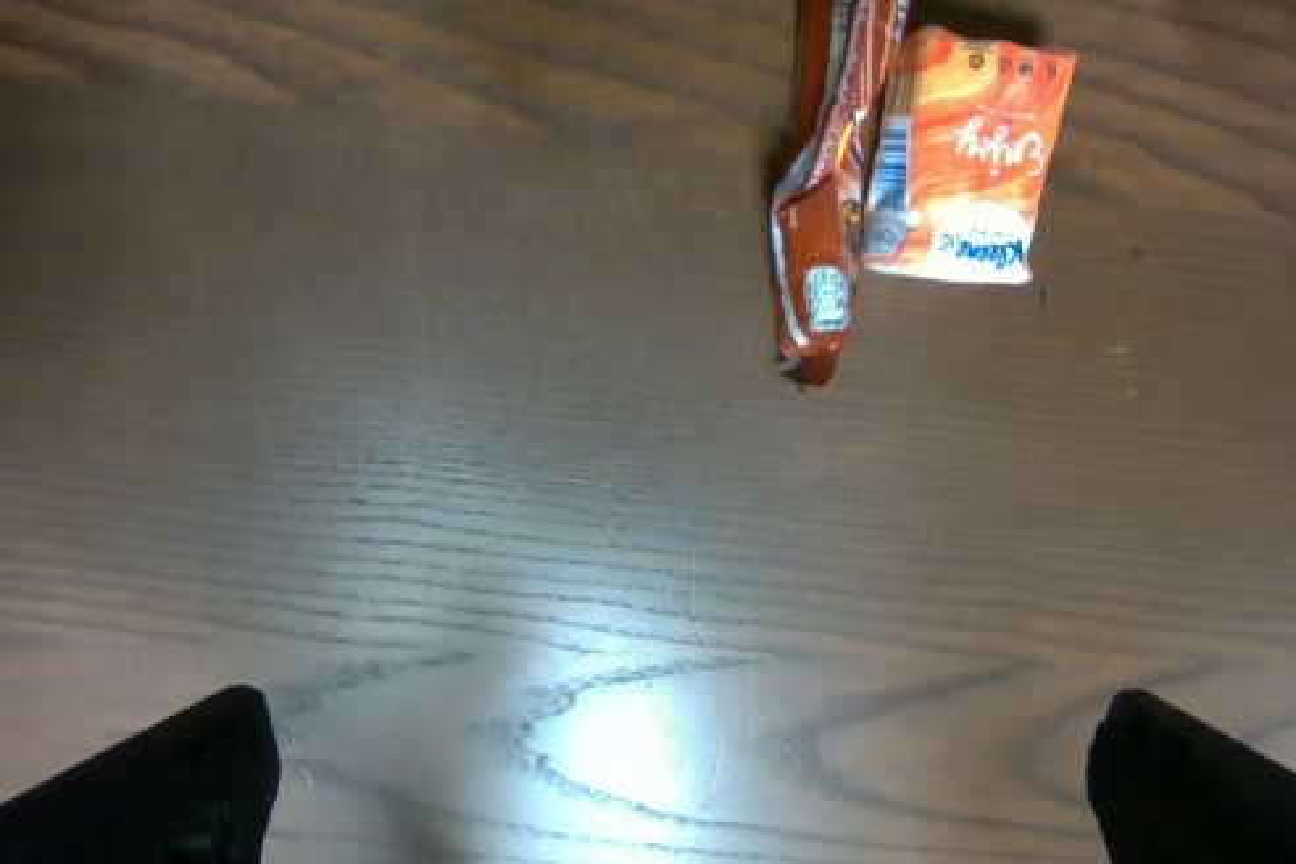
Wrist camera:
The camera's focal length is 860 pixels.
The width of the packet at (975, 98) is 53 millimeters.
The depth of the packet at (975, 98) is 257 millimeters.
